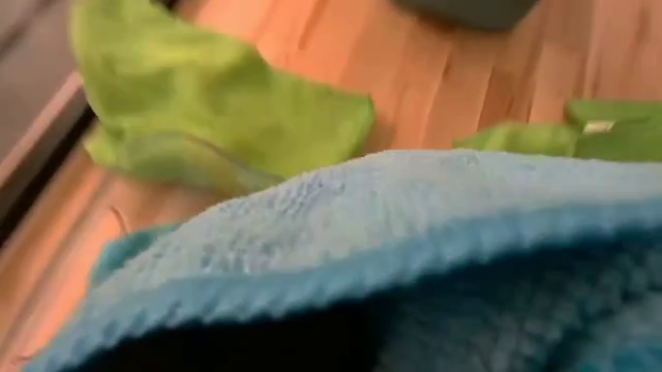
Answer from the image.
Range to pixel column 420, row 122? Roughly is fine. Spell it out.
Thirty centimetres.
Range to pixel column 277, row 150? Roughly is fine. Spell it out.
Twenty-seven centimetres.
Range to pixel column 489, row 88? Roughly is fine. Spell it out.
Thirty-two centimetres.
Range to pixel column 273, row 162? Roughly is fine. Spell it out.
Twenty-seven centimetres.
